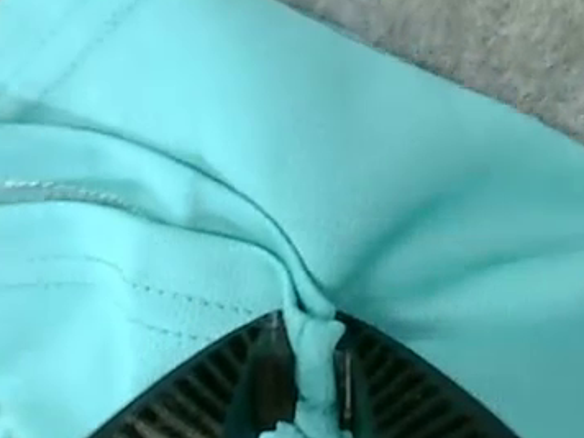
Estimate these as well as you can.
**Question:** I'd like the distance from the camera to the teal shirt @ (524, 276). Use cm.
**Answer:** 13.7 cm, roughly.

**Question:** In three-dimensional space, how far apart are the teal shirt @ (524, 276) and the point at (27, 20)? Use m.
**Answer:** It's about 0.100 m.

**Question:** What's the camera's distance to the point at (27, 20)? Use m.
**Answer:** 0.132 m, roughly.

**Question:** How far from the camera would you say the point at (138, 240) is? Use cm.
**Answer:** The camera is 13.5 cm from the point at (138, 240).

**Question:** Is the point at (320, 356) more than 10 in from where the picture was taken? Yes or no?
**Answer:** no

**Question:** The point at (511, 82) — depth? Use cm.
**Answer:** That's 14.7 cm.

